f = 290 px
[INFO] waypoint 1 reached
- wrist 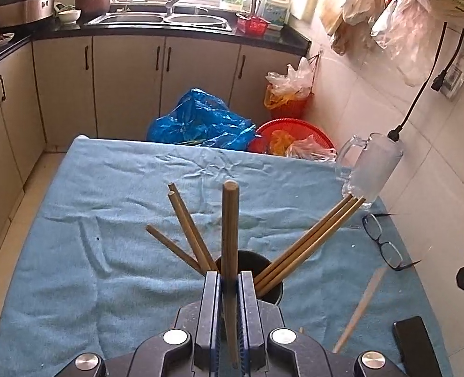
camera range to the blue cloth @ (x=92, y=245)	38.5 cm
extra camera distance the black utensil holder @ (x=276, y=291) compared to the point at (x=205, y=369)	22.2 cm
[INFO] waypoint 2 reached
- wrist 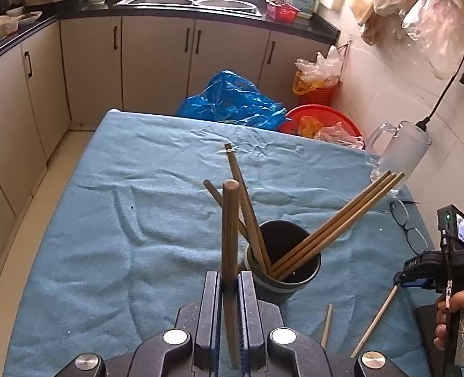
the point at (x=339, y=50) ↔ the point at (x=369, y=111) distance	42.9 cm
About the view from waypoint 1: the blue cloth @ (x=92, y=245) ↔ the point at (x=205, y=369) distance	37.5 cm
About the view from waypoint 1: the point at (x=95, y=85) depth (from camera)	132.3 cm
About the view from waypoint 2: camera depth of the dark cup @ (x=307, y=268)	30.7 cm
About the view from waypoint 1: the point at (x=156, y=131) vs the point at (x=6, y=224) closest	The point at (x=156, y=131)
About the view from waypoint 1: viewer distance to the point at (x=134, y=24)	120.6 cm
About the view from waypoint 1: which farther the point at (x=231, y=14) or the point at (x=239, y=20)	The point at (x=231, y=14)
